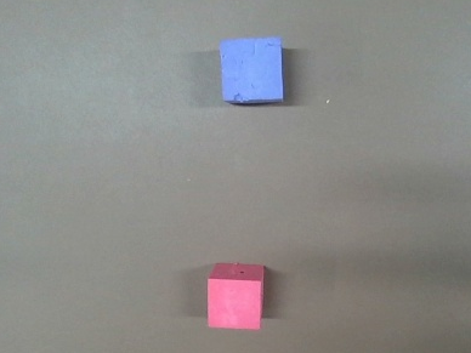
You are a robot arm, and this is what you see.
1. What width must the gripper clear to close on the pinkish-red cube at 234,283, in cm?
Around 6.0 centimeters
